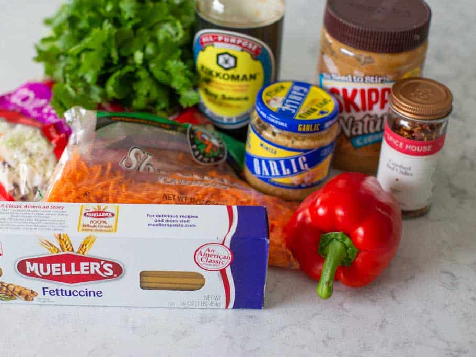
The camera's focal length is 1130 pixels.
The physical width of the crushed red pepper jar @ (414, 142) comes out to 1.7 inches.
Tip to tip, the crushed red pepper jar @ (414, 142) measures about 4.0 inches.
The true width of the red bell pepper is 3.1 inches.
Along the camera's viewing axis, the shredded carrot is 33.1 inches out.
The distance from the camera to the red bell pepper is 31.0 inches.
